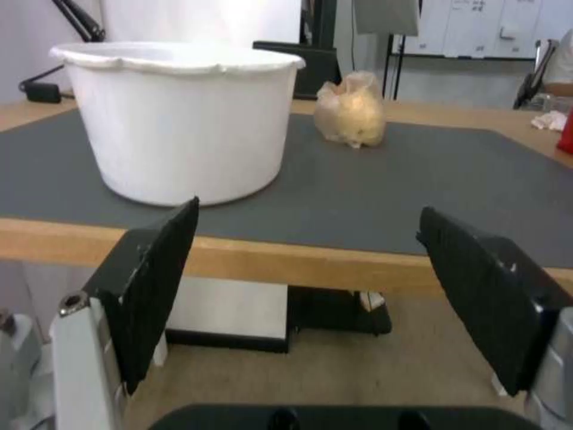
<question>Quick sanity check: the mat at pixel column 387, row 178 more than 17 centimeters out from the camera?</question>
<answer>yes</answer>
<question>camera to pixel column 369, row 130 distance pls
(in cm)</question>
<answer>42.4 centimeters</answer>
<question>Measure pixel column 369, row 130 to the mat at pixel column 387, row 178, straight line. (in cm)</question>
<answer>9.1 centimeters</answer>
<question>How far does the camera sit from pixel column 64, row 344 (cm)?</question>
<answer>6.7 centimeters</answer>
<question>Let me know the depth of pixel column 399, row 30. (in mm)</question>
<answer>1758 millimeters</answer>
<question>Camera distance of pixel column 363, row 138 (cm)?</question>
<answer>42.9 centimeters</answer>
